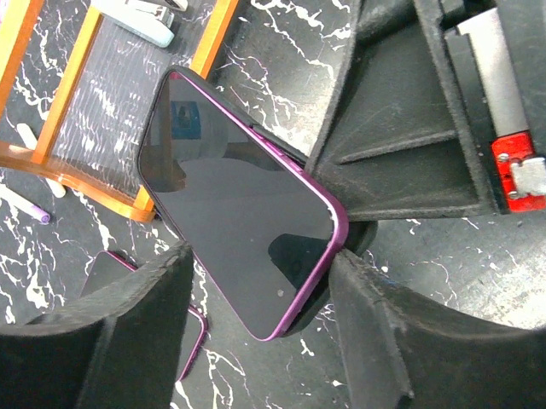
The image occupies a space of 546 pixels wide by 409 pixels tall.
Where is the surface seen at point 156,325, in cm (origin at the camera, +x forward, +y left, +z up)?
(9.5, 3.0, -3.2)

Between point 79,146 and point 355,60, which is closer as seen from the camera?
point 355,60

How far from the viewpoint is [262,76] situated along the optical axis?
344 mm

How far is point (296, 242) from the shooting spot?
0.456 feet

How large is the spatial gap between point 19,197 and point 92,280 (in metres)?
0.169

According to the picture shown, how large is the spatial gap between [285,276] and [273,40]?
0.271m

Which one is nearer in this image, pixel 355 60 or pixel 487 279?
pixel 355 60

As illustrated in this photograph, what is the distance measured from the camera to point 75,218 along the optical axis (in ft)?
1.354

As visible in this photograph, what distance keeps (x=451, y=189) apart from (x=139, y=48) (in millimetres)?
385

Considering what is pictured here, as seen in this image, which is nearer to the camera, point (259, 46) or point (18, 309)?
point (259, 46)

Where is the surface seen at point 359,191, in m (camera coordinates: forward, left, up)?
(0.137, -0.032, 0.005)

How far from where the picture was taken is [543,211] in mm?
251

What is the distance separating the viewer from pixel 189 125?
0.593 ft

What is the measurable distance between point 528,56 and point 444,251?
0.717ft

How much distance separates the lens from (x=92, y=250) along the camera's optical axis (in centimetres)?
39.8

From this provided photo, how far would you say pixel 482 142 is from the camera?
0.091m

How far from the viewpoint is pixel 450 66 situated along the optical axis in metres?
0.091
